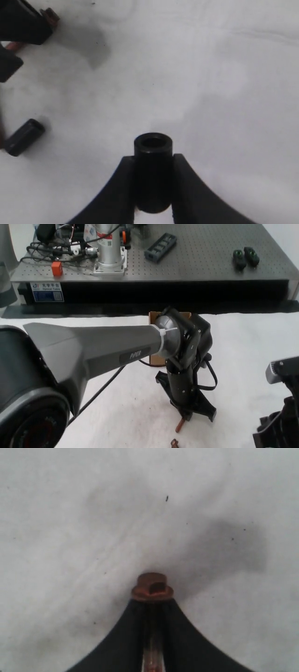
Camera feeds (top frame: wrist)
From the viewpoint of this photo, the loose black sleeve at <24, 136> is 21.1 centimetres away.
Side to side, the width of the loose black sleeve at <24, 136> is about 1.8 centimetres.
